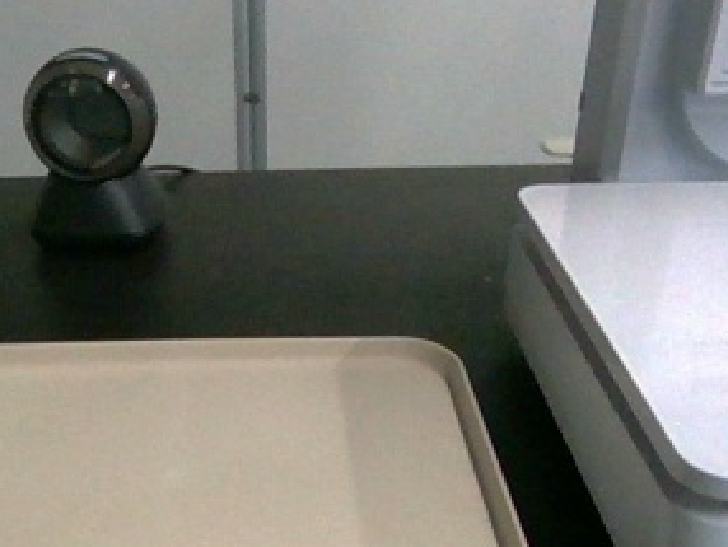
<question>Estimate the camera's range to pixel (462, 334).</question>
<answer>approx. 0.621 m</answer>
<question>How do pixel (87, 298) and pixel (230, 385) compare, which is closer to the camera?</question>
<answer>pixel (230, 385)</answer>
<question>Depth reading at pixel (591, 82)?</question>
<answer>approx. 0.724 m</answer>
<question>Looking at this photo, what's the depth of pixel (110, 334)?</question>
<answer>approx. 0.617 m</answer>
